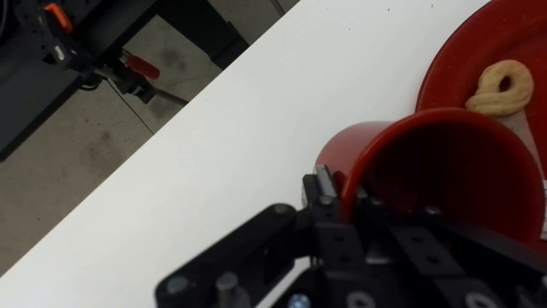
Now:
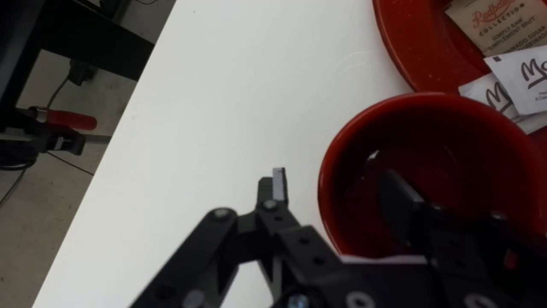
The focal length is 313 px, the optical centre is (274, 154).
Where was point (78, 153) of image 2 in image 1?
[146, 102]
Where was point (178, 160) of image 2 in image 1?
[230, 145]
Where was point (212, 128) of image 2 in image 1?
[265, 133]
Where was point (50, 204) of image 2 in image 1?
[70, 111]
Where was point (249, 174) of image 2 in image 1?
[279, 177]
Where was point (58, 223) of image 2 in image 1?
[71, 131]
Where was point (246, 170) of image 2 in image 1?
[278, 173]
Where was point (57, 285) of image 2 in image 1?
[101, 199]
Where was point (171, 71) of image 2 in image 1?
[250, 77]
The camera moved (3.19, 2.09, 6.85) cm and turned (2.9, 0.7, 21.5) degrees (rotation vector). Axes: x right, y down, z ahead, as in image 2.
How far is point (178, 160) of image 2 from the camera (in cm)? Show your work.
In image 1: (230, 145)
Lens distortion: small
Corrected for the turn = (230, 145) rotated by (-2.9, -0.7, -21.5) degrees = (229, 178)
Parallax in x = 229 − 178 = 51 px
Pixels from centre = 229 − 274 = -45 px
Depth = (focal length × move right − pixels from centre × move ahead) / parallax = (313 × 3.19 − (-45) × 6.85) / 51 = (998.47 − (-308.25)) / 51 = 1306.72 / 51 = 25.6 cm
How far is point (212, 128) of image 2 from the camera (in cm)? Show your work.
In image 1: (265, 133)
Lens distortion: small
Corrected for the turn = (265, 133) rotated by (-2.9, -0.7, -21.5) degrees = (257, 154)
Parallax in x = 257 − 212 = 45 px
Pixels from centre = 257 − 274 = -17 px
Depth = (focal length × move right − pixels from centre × move ahead) / parallax = (313 × 3.19 − (-17) × 6.85) / 45 = (998.47 − (-116.45)) / 45 = 1114.92 / 45 = 24.8 cm
